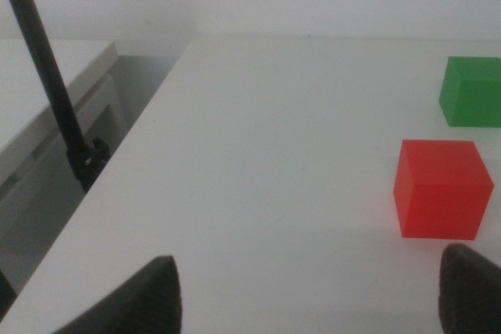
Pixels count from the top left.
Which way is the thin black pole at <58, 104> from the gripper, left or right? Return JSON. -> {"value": "left"}
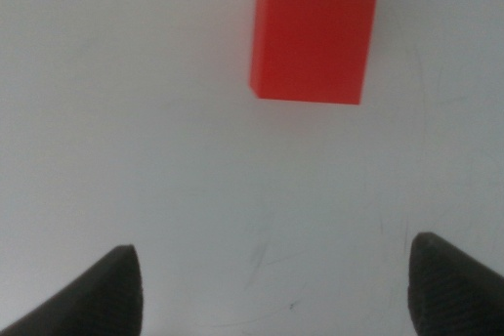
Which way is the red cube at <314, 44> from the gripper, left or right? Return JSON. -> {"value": "right"}
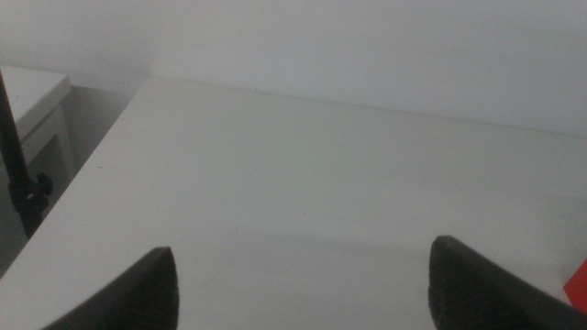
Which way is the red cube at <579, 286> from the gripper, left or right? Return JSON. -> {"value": "right"}
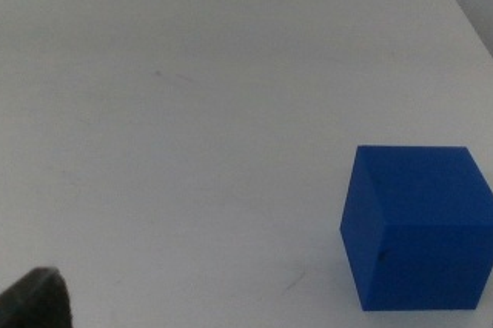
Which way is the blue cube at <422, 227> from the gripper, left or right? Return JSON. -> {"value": "right"}
